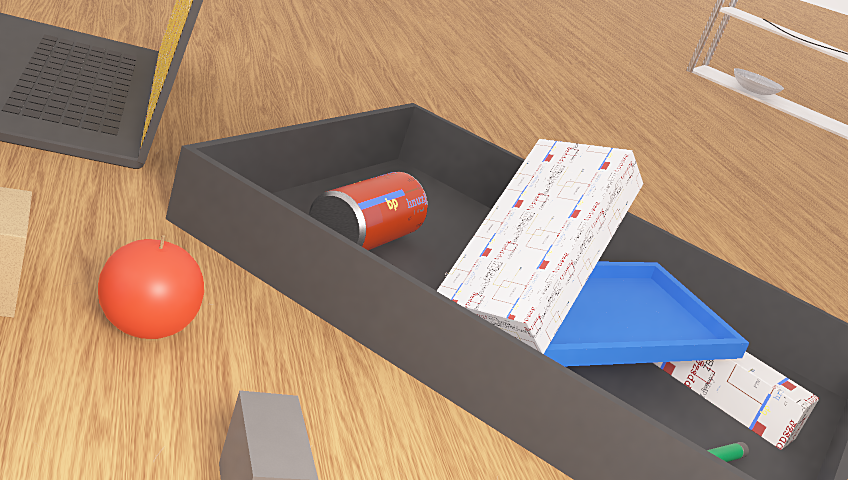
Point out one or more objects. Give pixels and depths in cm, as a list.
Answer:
- laptop [87, 88]: 106.9 cm

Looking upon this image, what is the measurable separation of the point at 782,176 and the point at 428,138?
0.878 meters

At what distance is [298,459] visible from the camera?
55.4 centimetres

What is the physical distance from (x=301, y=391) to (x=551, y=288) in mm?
209

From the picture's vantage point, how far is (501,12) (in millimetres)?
2343

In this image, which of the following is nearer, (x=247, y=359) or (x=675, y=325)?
(x=247, y=359)

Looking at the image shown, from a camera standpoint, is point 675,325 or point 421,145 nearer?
point 675,325

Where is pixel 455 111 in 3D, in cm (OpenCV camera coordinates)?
(4.9, -19.8, 147.9)

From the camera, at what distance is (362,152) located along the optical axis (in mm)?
1121

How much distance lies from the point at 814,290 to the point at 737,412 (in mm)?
462

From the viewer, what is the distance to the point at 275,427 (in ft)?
1.881

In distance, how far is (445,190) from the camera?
3.810 ft

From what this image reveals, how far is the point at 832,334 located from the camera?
0.984 meters

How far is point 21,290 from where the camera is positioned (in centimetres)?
71.7

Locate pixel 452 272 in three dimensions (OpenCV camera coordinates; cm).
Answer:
(2.4, 2.7, 80.4)

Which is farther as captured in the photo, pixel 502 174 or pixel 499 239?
pixel 502 174

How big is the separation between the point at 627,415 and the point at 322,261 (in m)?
0.279

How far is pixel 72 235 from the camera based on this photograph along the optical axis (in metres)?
0.808
